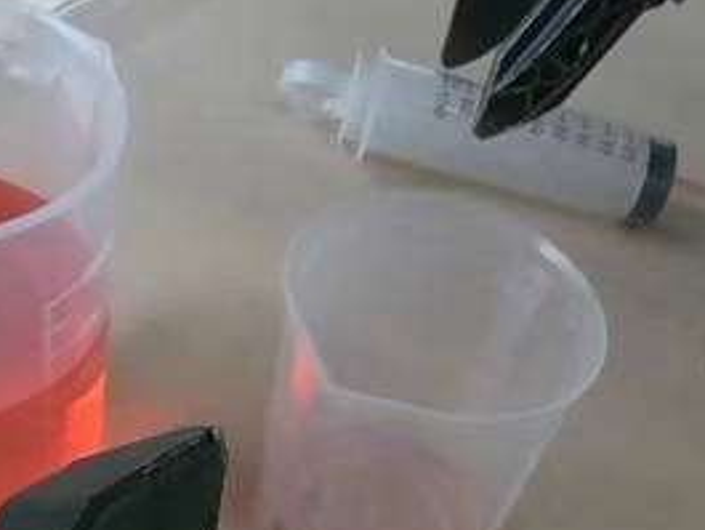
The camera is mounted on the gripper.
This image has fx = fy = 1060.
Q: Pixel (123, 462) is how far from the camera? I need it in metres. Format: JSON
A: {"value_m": 0.090}
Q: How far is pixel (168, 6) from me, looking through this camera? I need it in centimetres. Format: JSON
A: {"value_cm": 45.8}
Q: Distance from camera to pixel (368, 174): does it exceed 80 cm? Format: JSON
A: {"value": false}
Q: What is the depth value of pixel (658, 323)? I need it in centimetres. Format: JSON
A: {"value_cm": 37.1}
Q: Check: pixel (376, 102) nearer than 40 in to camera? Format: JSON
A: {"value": true}
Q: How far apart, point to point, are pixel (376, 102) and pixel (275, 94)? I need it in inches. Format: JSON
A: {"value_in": 1.9}
